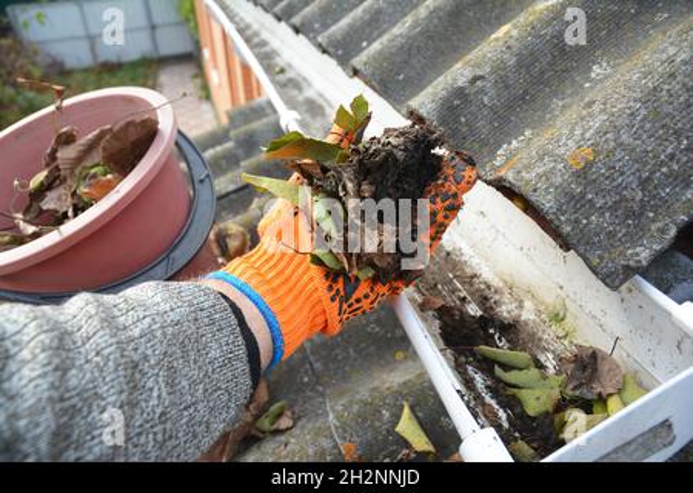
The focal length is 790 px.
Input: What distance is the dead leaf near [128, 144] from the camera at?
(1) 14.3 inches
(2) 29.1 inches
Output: (2)
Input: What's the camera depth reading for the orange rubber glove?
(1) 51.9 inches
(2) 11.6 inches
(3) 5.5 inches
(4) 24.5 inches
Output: (4)
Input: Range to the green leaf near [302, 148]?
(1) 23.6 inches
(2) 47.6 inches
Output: (1)
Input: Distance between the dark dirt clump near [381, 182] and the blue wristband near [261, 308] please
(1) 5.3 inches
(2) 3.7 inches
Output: (1)
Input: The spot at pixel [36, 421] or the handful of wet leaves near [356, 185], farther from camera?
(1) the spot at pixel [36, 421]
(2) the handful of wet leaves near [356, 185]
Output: (2)
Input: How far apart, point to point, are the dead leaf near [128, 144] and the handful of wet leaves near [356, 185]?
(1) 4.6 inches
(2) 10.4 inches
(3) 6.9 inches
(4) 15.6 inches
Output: (2)
